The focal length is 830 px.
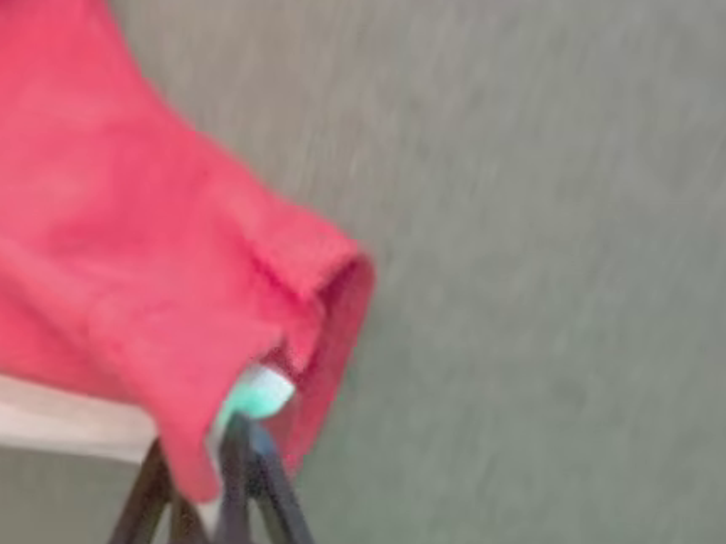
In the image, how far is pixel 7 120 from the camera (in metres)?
0.204

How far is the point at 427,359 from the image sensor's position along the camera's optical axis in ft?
0.695

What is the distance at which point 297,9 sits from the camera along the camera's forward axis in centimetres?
22.0

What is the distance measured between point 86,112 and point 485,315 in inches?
4.36

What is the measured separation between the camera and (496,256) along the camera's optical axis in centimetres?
21.2

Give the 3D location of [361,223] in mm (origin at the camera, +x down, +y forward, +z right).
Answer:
(-12, 215, -1)

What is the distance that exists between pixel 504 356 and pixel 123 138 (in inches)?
4.20

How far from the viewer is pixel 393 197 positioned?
8.45 inches

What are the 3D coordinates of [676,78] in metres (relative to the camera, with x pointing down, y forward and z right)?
(-0.043, 0.213, 0.069)

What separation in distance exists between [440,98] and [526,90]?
0.020 meters

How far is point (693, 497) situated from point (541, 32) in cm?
11.4

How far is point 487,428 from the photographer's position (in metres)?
0.210

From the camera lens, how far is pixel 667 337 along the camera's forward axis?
0.208m

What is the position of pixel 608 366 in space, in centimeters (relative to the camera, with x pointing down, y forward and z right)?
(2.3, 20.8, 5.6)

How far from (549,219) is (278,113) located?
7.1cm

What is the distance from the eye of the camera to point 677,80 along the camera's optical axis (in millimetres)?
213

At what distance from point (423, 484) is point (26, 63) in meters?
0.148

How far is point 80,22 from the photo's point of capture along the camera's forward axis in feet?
0.699
